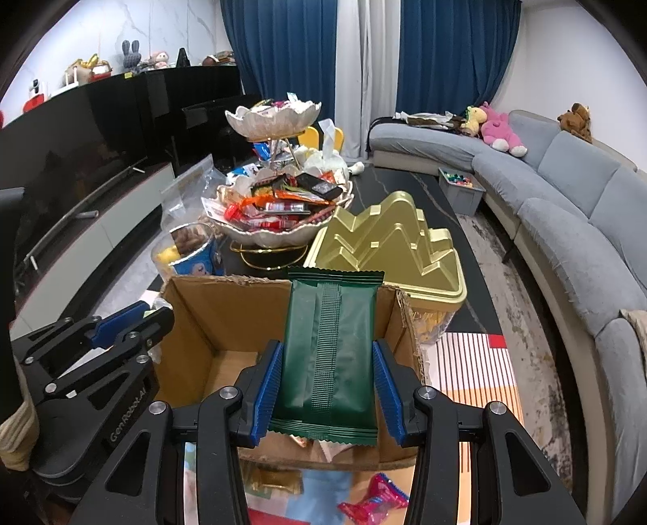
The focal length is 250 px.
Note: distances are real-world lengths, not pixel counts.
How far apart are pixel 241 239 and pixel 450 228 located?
49.1 cm

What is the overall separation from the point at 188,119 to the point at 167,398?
5.183ft

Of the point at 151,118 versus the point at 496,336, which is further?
the point at 151,118

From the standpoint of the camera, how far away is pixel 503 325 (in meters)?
0.801

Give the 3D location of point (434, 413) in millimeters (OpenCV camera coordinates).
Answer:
(33, 41, 62)

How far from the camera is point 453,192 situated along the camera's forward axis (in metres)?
1.326

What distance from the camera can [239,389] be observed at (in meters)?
0.075

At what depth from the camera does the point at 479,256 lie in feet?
3.660

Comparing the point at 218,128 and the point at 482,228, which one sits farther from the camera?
the point at 218,128

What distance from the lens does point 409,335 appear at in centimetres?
18.4

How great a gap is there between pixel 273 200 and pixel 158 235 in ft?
4.498

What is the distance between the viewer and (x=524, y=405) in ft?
1.819

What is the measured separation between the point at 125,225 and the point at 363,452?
146.4 cm

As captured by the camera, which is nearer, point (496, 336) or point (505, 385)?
point (505, 385)

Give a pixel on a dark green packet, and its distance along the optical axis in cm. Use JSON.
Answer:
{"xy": [329, 355], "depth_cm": 11.1}

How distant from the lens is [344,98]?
1864mm

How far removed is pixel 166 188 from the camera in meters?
0.381

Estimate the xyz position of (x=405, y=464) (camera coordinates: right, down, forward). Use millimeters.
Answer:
(47, 111, 112)
